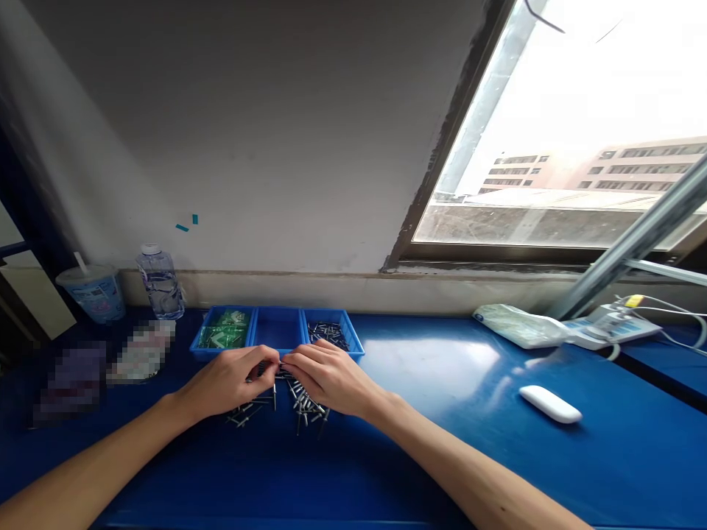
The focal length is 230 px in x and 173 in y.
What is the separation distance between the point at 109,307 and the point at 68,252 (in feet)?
0.58

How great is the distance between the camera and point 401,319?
0.64 m

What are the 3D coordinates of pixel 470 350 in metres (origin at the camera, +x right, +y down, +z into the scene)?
(0.216, 0.225, 0.561)

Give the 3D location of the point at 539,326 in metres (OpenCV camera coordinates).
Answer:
(0.352, 0.164, 0.616)

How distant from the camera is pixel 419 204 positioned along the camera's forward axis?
51.7cm

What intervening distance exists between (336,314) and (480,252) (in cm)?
44.0

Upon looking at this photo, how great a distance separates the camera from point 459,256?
72.7cm

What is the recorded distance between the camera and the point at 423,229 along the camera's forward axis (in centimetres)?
60.5

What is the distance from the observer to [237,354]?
26.1 centimetres

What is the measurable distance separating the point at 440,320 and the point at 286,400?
45.5cm

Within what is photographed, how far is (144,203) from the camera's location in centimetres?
33.8

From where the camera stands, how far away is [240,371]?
25.1cm

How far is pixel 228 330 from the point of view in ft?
1.23

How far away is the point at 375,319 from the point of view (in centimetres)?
61.5

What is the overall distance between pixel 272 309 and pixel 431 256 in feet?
1.45

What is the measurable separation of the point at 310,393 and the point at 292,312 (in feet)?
0.72

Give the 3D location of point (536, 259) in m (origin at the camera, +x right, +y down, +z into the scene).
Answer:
(0.461, -0.021, 0.816)

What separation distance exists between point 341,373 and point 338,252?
306 mm
